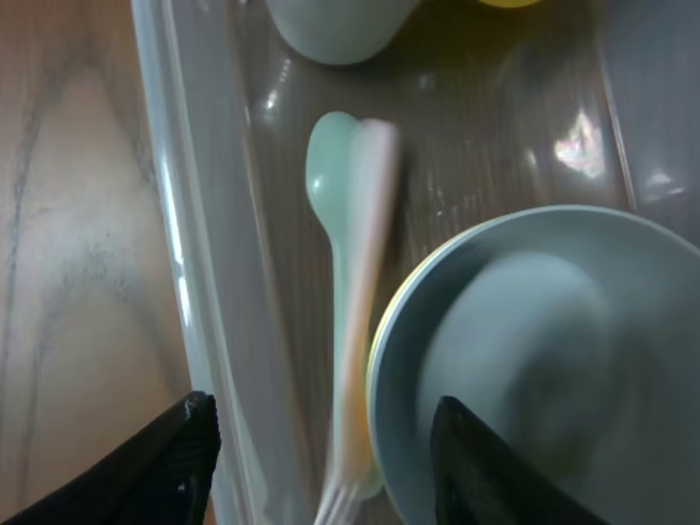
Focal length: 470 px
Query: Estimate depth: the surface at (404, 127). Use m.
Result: about 0.210 m
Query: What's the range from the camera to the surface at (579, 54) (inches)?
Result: about 8.6 in
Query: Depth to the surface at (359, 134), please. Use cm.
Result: about 20.8 cm
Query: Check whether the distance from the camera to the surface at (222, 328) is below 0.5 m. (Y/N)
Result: Y
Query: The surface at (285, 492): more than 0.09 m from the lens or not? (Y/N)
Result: Y
